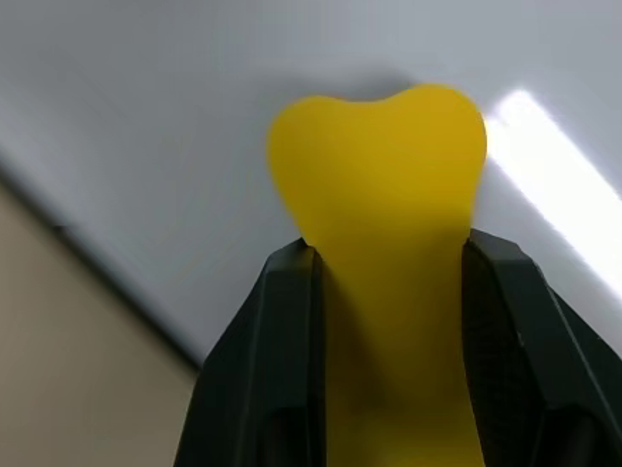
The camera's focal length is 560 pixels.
Question: How far away does the eraser near x=382, y=216 sit from the point where this was shot in m?
Answer: 0.088

Question: Distance of the spot at pixel x=301, y=178 relative to the spot at pixel x=138, y=220 in m?
Answer: 0.036

Question: Quick one: depth of the spot at pixel x=138, y=220 in m?
Answer: 0.105

Question: Give me the range from the camera to the spot at pixel x=286, y=332. [m]
Answer: 0.071

